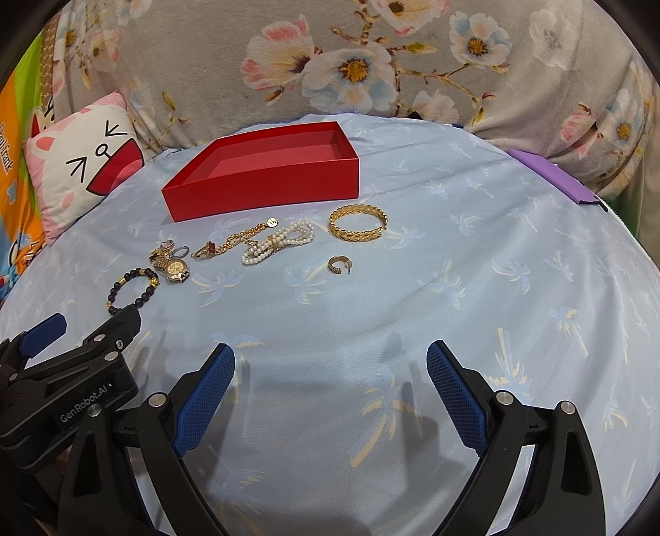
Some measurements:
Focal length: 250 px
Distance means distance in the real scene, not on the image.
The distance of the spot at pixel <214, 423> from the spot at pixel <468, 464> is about 0.141 metres.
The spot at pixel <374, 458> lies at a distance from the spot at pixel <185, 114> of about 0.768 metres.
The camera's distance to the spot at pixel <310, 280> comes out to 0.196 metres.
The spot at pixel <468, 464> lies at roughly 0.092 metres from the camera.
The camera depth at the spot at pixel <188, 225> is 0.273 metres.
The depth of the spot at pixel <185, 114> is 0.491 metres.
